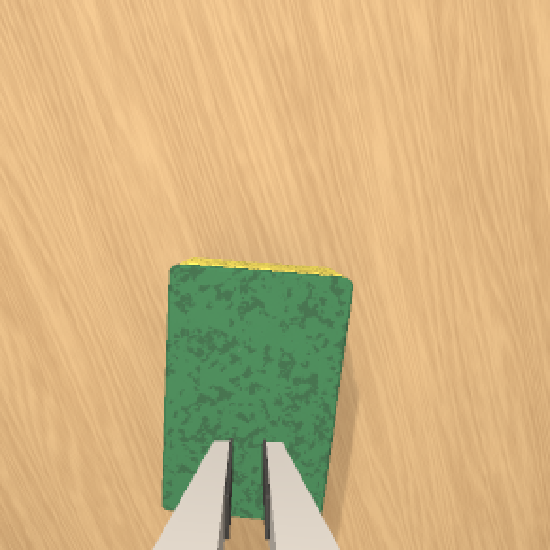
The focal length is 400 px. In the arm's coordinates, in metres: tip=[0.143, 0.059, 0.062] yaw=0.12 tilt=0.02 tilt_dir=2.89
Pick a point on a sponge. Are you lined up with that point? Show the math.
Sponge: at (252, 371)
Where the gripper would land: (250, 391)
Error right in the picture ≈ 0.001 m
Error up in the picture ≈ 0.008 m
Picture right, in the arm's axes = (cos(yaw), sin(yaw)) = (cos(0.12), sin(0.12)) = (0.993, 0.120)
Picture up, in the arm's axes = (-sin(yaw), cos(yaw)) = (-0.120, 0.993)
Move = error right * picture right + error up * picture up = 0.001 * (0.993, 0.120) + 0.008 * (-0.120, 0.993) = (0.000, 0.008) m
Target = tip + move = (0.143, 0.059) + (0.000, 0.008) = (0.143, 0.067) m
Length of the move = sqrt(0.000^2 + 0.008^2) = 0.008 m
Lined up (within 0.02 m)? 0.008 < 0.02, so yes
